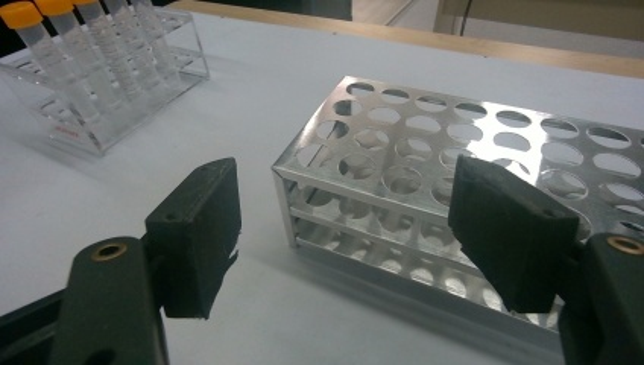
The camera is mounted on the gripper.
Operator: Measure point (286, 327) to point (84, 145), straight line. Answer in millimetres.
Robot: 253 mm
Operator: Tell me whether point (515, 47) is closer to the camera than point (84, 145).
Robot: no
Operator: How far back from point (442, 174) is point (328, 280) along the optical axis in millimetres?
Robot: 46 mm
